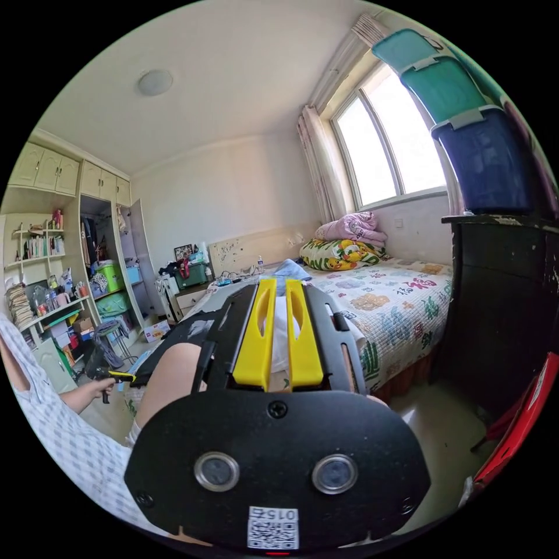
Operator: The point at x=209, y=288 — depth?
Robot: 3.15 m
Operator: Would you say the point at x=147, y=190 sits under 1 m away from the camera?
Robot: No
Operator: How much distance separates the camera from the point at x=220, y=243?
Robot: 3.89 m
Operator: Quick check: how far is the point at x=147, y=190 from the point at x=310, y=211?
Robot: 4.58 m
